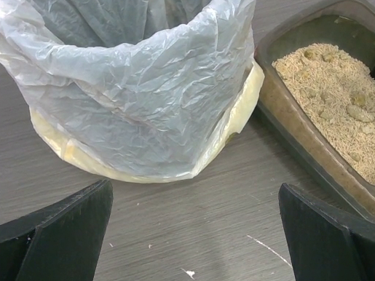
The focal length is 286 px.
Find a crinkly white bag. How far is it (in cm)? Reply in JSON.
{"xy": [133, 103], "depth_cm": 22.1}
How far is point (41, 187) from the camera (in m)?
0.449
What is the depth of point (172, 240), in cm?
41.2
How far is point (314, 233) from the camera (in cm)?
10.5
